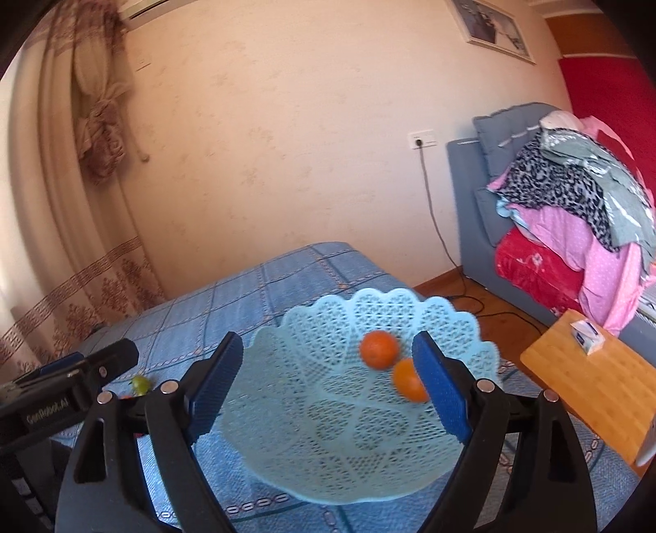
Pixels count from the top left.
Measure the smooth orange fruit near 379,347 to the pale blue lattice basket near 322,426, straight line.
8.8 cm
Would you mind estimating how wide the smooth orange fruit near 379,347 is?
3.7 cm
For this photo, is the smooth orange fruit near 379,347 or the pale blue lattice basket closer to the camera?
the pale blue lattice basket
